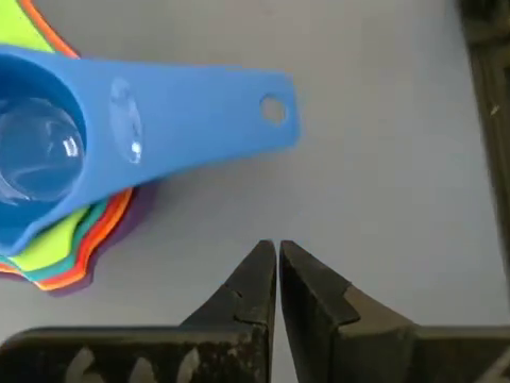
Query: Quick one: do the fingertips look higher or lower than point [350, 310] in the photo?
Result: higher
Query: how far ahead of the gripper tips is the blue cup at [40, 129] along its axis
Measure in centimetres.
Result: 3.7
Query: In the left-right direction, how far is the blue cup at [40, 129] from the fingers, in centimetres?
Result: 9.0 left
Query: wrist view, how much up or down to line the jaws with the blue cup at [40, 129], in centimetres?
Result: 3.4 up
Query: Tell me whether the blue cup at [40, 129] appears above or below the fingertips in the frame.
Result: above
